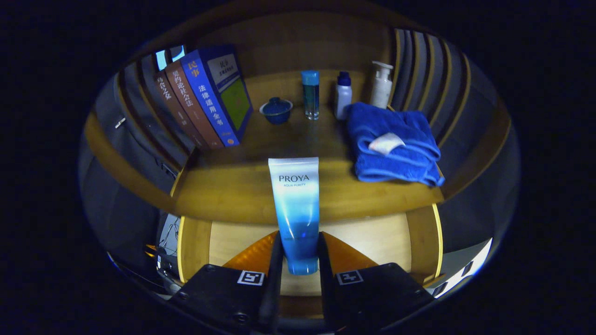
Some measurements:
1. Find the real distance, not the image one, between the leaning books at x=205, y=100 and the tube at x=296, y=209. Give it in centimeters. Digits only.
26.3
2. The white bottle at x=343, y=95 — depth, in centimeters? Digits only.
27.3
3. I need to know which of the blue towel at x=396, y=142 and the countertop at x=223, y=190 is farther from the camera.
countertop
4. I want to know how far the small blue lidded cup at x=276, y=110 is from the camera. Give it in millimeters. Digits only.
302
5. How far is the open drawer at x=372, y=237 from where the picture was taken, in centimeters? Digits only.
28.0
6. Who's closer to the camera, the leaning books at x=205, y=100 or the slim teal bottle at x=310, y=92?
leaning books
